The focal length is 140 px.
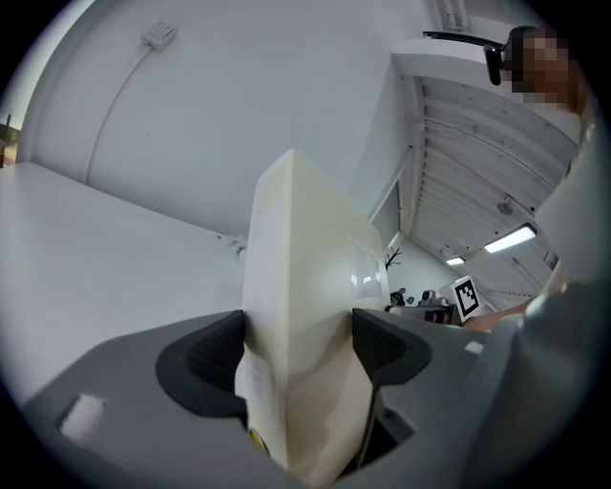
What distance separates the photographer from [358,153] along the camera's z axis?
89.0 cm

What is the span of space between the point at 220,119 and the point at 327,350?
0.632 meters

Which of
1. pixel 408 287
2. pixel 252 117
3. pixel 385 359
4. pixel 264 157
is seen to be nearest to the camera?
pixel 385 359

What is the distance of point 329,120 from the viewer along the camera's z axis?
24.07 inches

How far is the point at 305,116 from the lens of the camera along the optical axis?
526 millimetres

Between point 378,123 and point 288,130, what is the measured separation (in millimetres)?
830

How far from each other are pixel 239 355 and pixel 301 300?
5.5 cm

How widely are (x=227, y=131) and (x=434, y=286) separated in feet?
19.534

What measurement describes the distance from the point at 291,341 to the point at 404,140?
2.055m

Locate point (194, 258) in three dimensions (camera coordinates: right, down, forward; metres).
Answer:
(-0.279, 0.038, 0.310)

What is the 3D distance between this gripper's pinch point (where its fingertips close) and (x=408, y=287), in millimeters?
5297

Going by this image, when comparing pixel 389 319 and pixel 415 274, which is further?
pixel 415 274

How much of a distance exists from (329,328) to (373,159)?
135.8 centimetres

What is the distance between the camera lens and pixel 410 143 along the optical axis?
1354 mm

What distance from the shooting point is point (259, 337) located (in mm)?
68

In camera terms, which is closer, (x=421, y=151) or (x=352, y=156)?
(x=352, y=156)

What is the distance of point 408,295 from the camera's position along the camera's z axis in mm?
3931

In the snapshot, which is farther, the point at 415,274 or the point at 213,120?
the point at 415,274

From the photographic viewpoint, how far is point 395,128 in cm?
102.1

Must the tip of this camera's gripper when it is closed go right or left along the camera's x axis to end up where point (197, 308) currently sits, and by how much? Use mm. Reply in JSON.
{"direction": "left", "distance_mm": 220}

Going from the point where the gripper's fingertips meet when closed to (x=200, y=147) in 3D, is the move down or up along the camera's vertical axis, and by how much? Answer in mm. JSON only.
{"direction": "up", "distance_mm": 374}

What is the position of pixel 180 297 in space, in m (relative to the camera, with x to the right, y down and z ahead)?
(-0.244, 0.107, 0.222)

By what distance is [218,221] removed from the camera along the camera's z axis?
0.541 meters

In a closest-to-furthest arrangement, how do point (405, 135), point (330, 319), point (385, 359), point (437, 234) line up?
point (385, 359), point (330, 319), point (405, 135), point (437, 234)

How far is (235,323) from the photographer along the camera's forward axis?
7.1cm

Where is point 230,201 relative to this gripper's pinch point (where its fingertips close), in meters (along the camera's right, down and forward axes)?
(-0.313, -0.222, 0.429)

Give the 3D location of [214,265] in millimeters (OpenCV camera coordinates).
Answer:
(-238, 57, 339)
